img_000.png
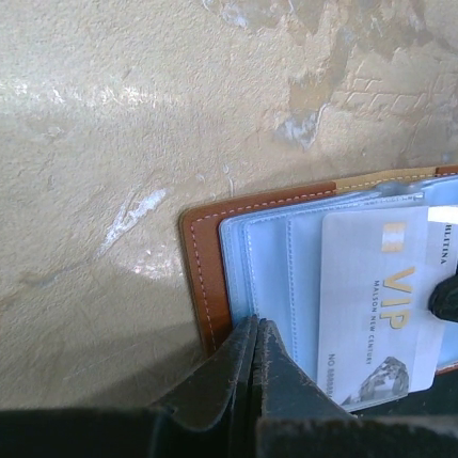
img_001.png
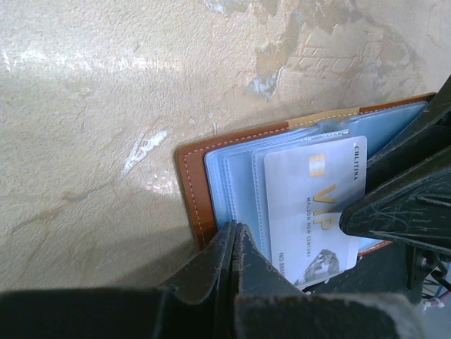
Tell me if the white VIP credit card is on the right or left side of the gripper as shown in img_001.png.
Right.
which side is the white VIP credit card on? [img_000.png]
Right.
